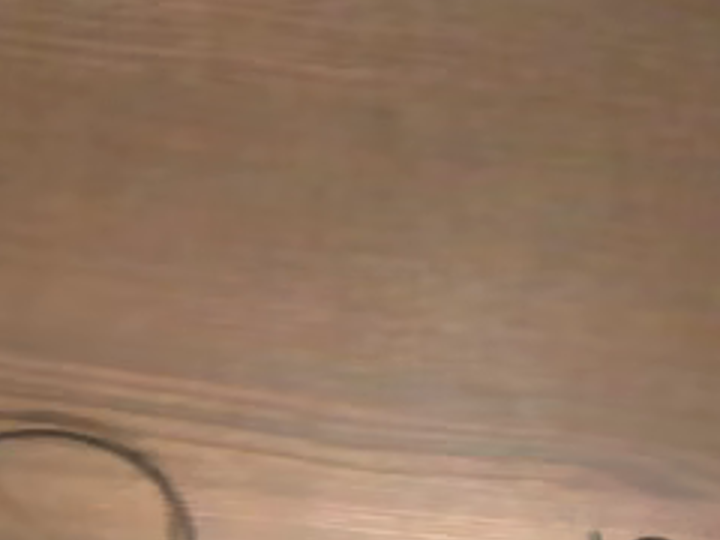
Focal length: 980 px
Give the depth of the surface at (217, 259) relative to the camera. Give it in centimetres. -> approx. 43.9 centimetres
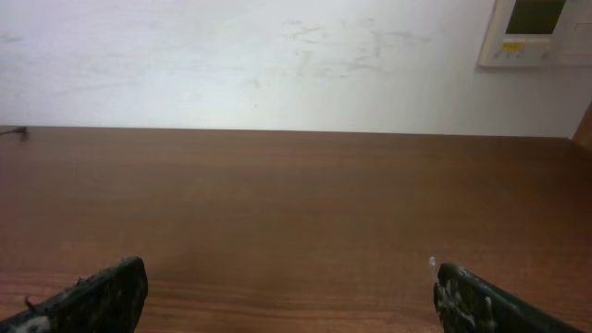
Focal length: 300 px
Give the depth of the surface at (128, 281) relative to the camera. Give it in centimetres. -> approx. 8.4 centimetres
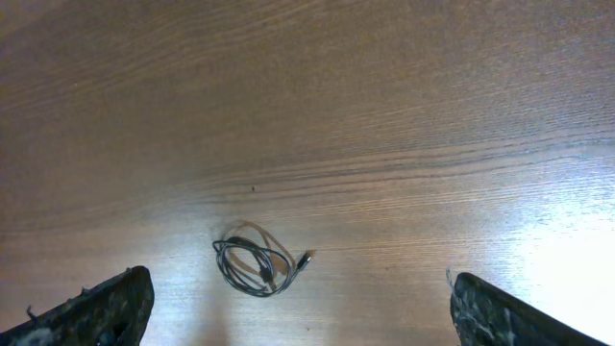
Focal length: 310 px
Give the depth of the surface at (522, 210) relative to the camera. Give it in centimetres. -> approx. 28.4 centimetres
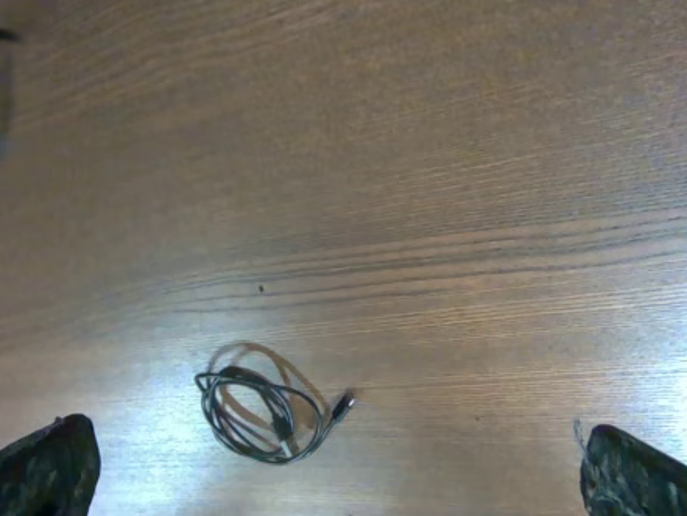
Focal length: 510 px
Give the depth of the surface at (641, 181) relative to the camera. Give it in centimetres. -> approx. 27.0 centimetres
